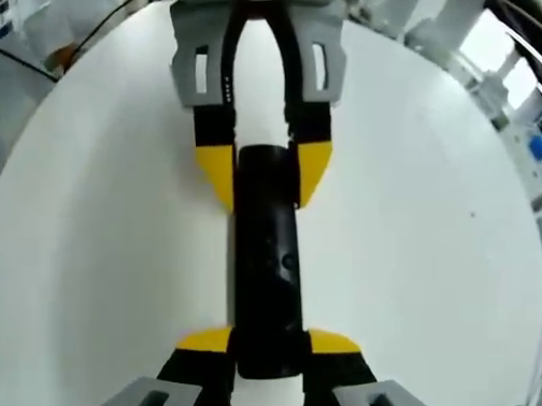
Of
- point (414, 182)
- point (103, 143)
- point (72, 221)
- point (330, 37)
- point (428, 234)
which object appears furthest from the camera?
point (414, 182)

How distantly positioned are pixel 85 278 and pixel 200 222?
94mm

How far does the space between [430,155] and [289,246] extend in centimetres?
25.0

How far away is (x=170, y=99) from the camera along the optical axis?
7.75 inches

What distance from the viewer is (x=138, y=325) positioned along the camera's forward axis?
0.349ft

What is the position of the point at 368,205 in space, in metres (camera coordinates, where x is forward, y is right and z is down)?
(0.180, 0.082, 0.001)

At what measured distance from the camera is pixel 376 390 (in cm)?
4.4

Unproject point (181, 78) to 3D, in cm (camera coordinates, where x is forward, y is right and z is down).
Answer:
(10.0, -4.6, -6.6)

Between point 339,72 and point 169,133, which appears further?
point 169,133

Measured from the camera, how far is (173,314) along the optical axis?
0.12 meters

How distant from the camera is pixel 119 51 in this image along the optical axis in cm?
24.3

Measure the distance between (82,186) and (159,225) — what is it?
84 mm

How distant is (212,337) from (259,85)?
0.786 ft

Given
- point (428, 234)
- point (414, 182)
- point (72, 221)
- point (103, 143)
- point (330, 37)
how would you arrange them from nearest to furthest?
point (330, 37)
point (72, 221)
point (103, 143)
point (428, 234)
point (414, 182)

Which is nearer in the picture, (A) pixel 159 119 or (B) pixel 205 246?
(B) pixel 205 246

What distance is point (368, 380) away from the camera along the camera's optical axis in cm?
5.3

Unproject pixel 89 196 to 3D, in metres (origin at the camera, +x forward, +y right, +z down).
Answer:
(0.136, -0.141, -0.008)

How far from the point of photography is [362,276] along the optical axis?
0.15 m

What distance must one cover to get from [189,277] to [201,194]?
0.191 ft

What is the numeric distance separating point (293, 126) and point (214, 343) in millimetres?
112

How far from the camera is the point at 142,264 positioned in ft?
0.41

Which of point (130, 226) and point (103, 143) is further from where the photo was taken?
point (103, 143)

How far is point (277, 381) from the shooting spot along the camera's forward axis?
0.11 meters
